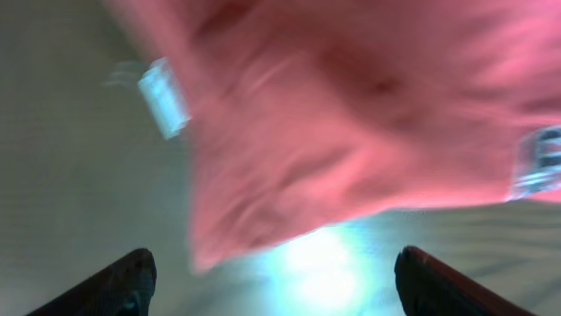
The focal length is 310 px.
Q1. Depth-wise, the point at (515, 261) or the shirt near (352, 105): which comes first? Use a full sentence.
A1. Looking at the point at (515, 261) and the shirt near (352, 105), what sits nearer the lens is the shirt near (352, 105).

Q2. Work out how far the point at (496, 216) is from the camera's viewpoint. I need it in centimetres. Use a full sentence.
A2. The distance between the lens and the point at (496, 216) is 17.0 centimetres.

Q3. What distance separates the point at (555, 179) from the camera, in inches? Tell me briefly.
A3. The point at (555, 179) sits 6.4 inches from the camera.

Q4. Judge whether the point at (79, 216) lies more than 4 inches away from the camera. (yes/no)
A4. Yes.

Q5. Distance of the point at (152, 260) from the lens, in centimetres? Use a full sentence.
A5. Measured from the camera, the point at (152, 260) is 9.5 centimetres away.

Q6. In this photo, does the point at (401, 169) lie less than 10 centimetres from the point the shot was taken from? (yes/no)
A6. No.

